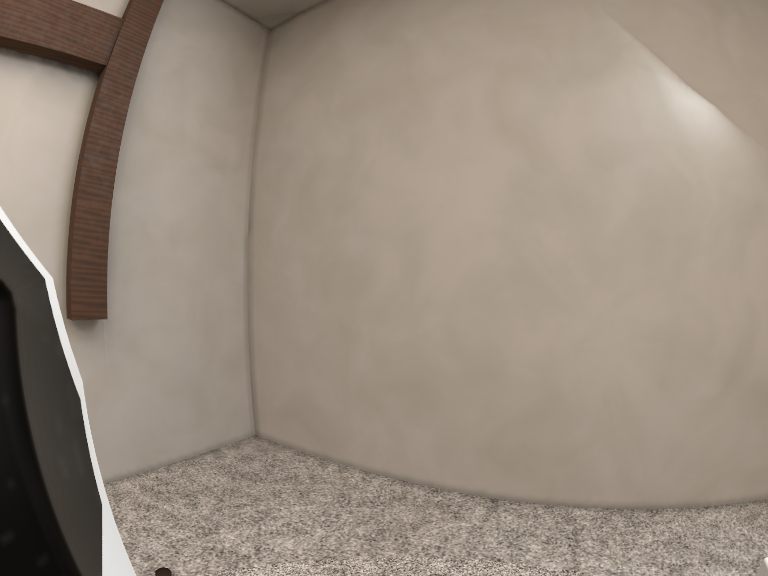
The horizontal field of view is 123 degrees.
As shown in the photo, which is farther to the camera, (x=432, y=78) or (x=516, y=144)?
(x=432, y=78)

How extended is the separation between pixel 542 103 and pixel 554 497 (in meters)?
1.631

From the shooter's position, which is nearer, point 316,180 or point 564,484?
point 564,484

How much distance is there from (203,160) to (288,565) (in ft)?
6.469

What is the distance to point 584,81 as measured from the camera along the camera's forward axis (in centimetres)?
114.3

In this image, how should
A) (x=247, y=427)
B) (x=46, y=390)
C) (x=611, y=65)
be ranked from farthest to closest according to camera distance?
(x=247, y=427), (x=611, y=65), (x=46, y=390)

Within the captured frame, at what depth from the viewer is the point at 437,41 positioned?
1462mm

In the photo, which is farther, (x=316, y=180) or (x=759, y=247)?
(x=316, y=180)

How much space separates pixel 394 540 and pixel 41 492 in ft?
4.316

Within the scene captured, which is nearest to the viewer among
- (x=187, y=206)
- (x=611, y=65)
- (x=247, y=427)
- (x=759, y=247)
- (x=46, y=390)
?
(x=46, y=390)

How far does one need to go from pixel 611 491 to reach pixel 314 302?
1643mm

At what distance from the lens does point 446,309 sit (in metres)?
1.455

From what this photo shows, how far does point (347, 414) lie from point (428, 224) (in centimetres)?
99.2

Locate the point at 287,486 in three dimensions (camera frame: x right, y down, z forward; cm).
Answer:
(-45.1, 92.7, 145.5)

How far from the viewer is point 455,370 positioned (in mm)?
1432

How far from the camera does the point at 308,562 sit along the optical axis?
36.77 inches

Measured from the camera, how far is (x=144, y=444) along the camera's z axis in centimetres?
139.1

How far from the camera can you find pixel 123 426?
1.306 meters

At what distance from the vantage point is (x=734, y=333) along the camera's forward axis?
86.7 centimetres

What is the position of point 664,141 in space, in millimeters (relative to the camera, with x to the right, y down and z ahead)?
(1078, -563, 998)

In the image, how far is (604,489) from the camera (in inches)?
43.03

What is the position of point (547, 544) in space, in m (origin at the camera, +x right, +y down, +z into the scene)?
(0.580, 0.911, 0.950)

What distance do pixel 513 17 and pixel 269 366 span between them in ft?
7.400
